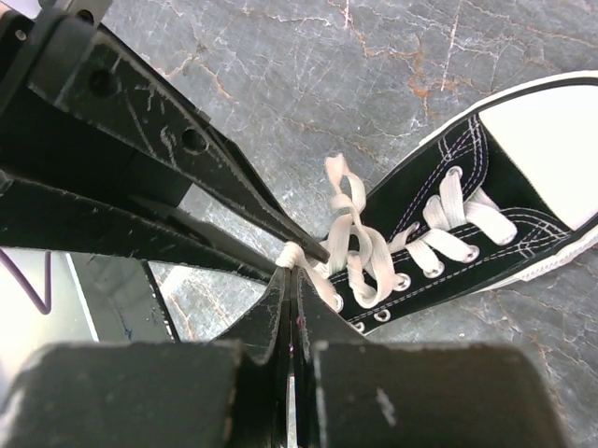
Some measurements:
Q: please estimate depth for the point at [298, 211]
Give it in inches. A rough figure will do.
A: 11 in
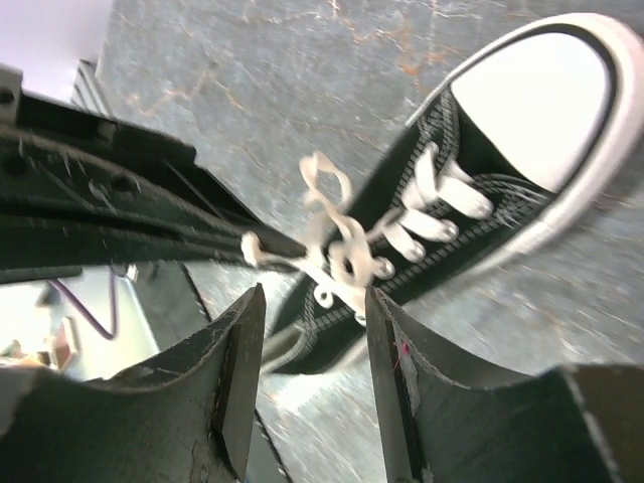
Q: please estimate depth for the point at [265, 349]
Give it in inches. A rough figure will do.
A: 10 in
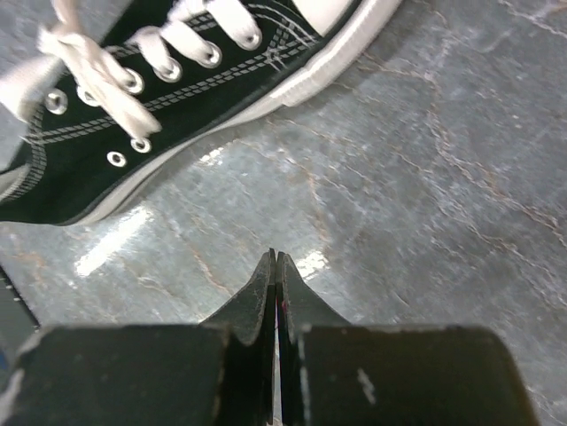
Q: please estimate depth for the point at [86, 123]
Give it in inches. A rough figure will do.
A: 6 in
